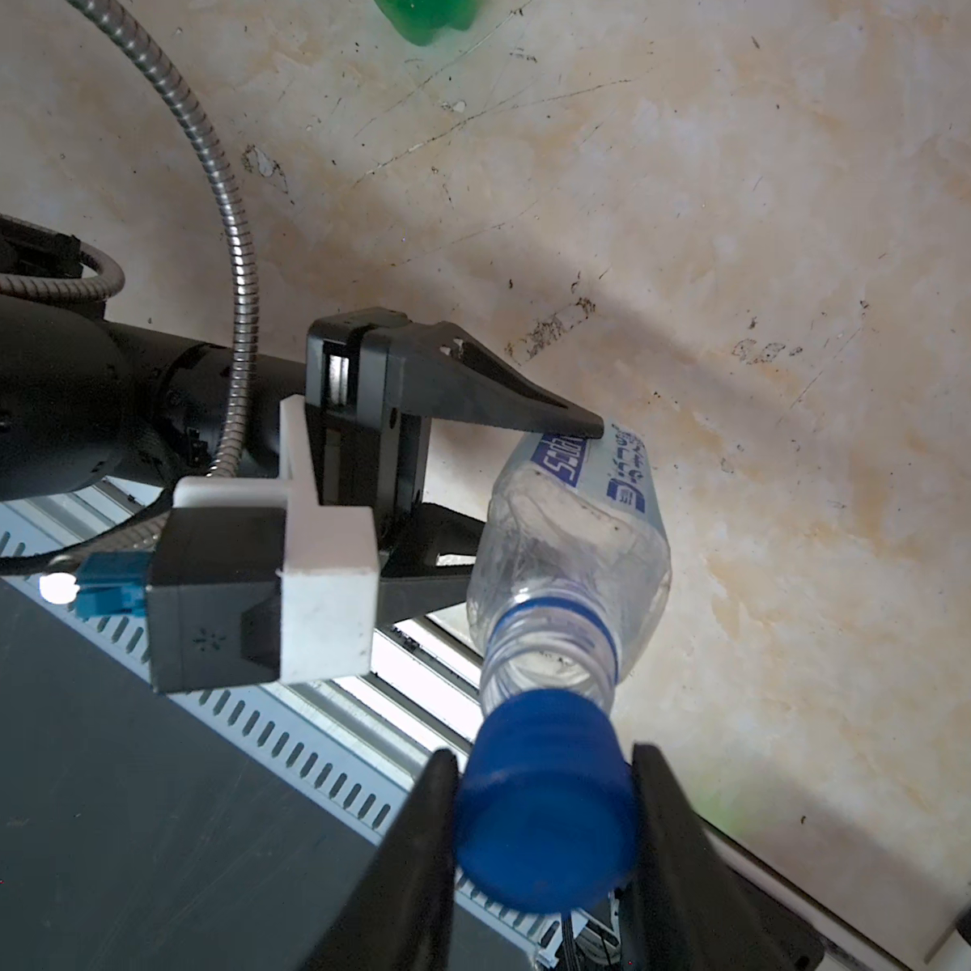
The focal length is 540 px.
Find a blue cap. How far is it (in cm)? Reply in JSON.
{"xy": [544, 800], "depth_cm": 7.9}
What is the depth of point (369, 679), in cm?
34.3
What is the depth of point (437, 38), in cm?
31.1
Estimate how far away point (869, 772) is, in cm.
33.9
